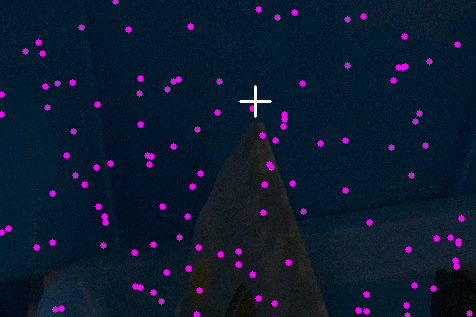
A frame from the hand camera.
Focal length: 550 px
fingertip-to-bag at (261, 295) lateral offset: 1.2 centimeters to the right
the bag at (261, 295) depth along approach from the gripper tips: 1.2 centimeters
